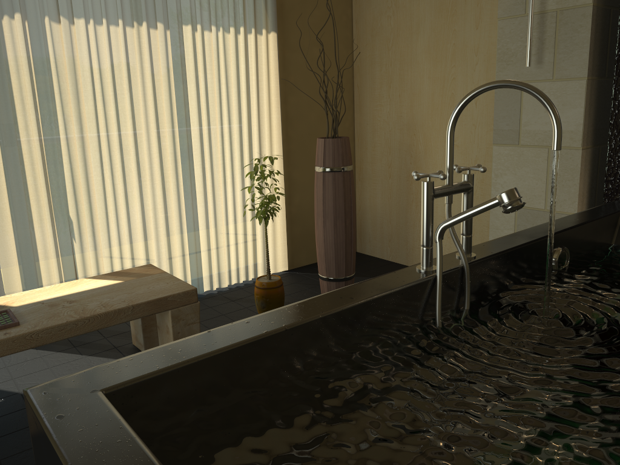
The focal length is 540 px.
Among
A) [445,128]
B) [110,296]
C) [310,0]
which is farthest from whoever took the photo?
[310,0]

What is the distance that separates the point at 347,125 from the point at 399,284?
289cm

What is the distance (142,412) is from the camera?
88 centimetres

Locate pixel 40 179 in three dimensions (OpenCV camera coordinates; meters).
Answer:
(-1.37, -0.23, 2.74)

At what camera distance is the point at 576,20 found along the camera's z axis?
2376 millimetres

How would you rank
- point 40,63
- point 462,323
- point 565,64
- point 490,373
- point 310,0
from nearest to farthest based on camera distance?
point 490,373 < point 462,323 < point 565,64 < point 40,63 < point 310,0

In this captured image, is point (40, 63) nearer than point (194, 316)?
No

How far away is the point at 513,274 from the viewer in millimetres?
1544

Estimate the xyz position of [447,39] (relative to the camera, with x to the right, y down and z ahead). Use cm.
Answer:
(84, -113, 329)

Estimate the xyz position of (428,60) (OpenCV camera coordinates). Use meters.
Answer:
(0.76, -1.05, 3.43)

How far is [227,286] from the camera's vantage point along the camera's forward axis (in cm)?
356

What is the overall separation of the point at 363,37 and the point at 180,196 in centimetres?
176

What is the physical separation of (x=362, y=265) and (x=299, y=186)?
740 mm

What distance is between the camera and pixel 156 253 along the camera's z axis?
3184 millimetres

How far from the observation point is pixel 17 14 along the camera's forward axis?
2.56 meters

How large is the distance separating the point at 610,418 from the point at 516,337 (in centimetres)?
33

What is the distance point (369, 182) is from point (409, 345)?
9.52 ft

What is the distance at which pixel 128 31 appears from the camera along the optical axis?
2.88 meters

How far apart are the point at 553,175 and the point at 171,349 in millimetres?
928

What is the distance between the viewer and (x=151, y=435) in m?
0.89

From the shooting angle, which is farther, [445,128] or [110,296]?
[445,128]

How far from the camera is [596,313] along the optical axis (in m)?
1.33
